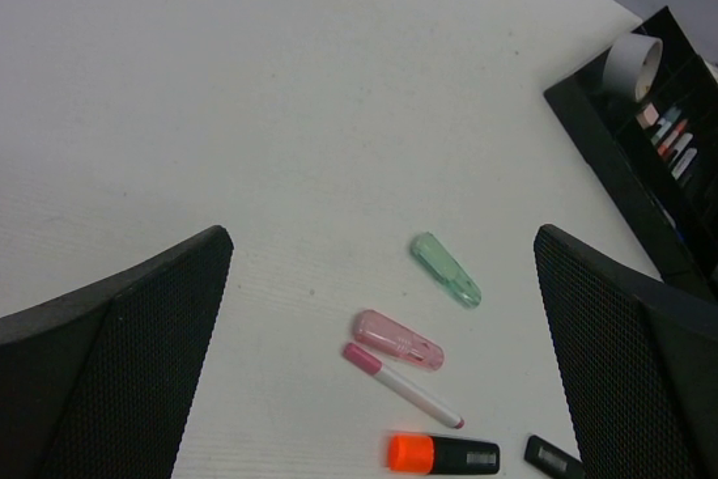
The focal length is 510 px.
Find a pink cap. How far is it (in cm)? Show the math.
Pixel: (353, 352)
Edges: (344, 347), (378, 370)
Span in pixels = sqrt((378 - 344)^2 + (370 - 347)^2) = 41 px
True span ≈ 3.3 cm
Depth = focal length * true span / span in pixels = 510 * 3.3 / 41 = 41.0 cm
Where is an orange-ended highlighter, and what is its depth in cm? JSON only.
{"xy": [424, 454], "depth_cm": 38.9}
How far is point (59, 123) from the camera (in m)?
0.347
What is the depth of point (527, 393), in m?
0.479
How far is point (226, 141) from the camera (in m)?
0.404
